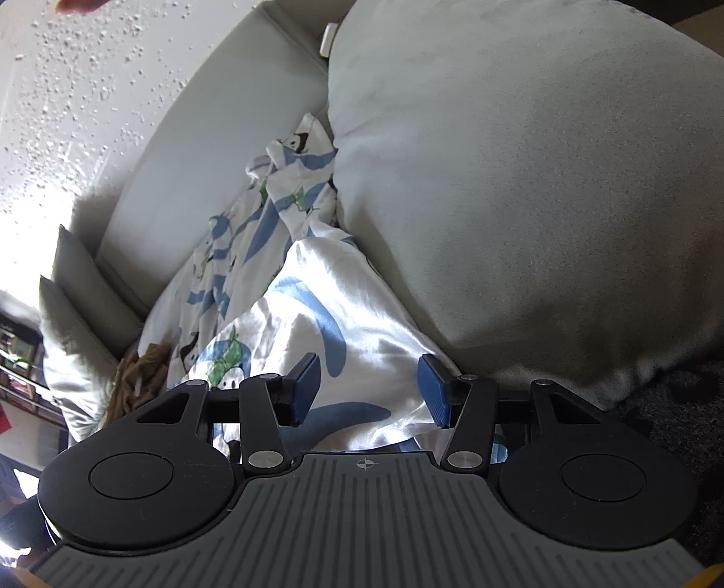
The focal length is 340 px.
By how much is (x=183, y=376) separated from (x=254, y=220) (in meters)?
0.242

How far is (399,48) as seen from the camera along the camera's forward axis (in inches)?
9.49

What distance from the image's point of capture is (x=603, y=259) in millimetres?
95

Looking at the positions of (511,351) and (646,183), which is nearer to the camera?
(646,183)

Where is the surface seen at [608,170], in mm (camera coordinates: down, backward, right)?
(-43, -94, 85)

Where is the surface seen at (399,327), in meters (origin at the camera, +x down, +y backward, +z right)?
(0.018, -0.160, 0.013)

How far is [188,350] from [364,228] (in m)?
0.363

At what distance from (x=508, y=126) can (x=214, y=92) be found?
23.89 inches

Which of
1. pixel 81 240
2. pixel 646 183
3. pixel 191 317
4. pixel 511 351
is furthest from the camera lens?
pixel 81 240

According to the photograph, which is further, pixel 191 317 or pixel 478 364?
pixel 191 317

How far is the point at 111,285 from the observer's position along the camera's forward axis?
846mm

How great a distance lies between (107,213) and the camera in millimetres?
799

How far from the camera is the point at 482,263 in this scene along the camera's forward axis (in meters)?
0.137

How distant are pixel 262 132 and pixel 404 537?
644 millimetres

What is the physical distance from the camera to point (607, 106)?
0.095 m

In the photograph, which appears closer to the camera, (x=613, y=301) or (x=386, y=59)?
(x=613, y=301)

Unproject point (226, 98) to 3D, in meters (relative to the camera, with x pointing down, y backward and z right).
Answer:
(-0.360, -0.523, -0.274)

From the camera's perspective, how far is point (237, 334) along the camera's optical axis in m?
0.305

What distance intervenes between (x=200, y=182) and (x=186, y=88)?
0.209 meters

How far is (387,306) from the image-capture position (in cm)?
17.2

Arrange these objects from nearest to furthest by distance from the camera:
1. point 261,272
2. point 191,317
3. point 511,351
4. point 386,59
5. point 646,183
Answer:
point 646,183
point 511,351
point 386,59
point 261,272
point 191,317

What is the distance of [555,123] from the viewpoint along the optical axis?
0.371 feet

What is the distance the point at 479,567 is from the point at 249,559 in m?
0.032
